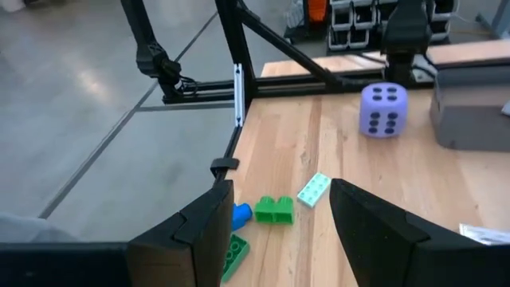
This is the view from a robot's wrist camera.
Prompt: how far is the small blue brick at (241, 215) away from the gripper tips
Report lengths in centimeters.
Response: 33.6 centimeters in a straight line.

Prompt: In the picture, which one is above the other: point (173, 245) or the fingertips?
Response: The fingertips appear above point (173, 245) in the picture.

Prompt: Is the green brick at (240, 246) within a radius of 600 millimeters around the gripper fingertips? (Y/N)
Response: Y.

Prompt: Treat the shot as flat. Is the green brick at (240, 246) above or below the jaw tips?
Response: The green brick at (240, 246) appears below the jaw tips in the shot.

